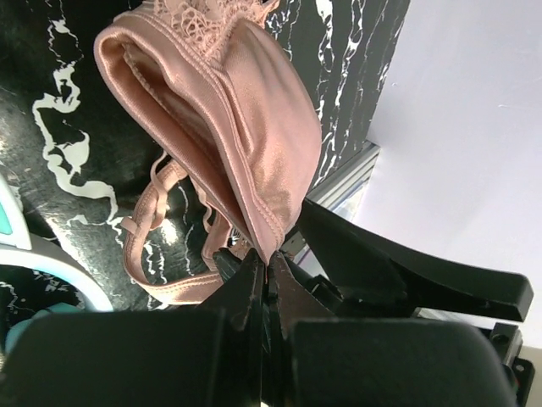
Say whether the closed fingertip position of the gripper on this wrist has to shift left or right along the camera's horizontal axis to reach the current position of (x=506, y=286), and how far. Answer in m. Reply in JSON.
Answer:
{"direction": "right", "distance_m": 0.108}

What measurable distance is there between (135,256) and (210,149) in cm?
13.3

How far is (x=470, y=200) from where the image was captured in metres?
0.548

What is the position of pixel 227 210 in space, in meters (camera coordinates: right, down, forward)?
(-0.017, 0.002, 0.126)

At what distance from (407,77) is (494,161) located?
0.596 ft

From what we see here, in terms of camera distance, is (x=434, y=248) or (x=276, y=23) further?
(x=434, y=248)

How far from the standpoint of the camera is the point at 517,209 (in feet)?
1.652

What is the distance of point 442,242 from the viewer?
2.062 feet

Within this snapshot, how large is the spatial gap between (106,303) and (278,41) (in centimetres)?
21.1

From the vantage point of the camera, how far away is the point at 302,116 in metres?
0.140

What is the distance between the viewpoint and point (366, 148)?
0.597m

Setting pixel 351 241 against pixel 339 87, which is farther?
pixel 339 87

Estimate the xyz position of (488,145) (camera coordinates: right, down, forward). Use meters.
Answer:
(0.319, -0.090, 0.483)

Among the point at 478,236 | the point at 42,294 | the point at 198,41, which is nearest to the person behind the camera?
the point at 198,41

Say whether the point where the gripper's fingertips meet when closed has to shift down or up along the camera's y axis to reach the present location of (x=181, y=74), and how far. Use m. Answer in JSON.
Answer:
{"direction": "up", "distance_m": 0.061}

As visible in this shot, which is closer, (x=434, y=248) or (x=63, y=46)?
(x=63, y=46)

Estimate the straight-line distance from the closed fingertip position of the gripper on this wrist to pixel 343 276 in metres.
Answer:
0.068

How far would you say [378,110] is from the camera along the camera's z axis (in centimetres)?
57.0

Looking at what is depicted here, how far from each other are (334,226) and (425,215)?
51.2cm

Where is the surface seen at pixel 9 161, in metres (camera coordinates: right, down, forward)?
(-0.120, -0.021, 0.149)

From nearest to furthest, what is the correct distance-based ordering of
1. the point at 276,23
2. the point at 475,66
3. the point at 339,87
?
the point at 276,23 → the point at 339,87 → the point at 475,66

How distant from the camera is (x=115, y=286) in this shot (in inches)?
9.93

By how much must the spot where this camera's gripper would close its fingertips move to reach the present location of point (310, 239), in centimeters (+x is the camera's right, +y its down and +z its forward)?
(2.5, 0.1, 5.2)

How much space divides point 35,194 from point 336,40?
270 millimetres

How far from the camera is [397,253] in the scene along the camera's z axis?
17.0 cm

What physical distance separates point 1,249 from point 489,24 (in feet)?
1.728

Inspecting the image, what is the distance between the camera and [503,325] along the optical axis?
15.1 cm
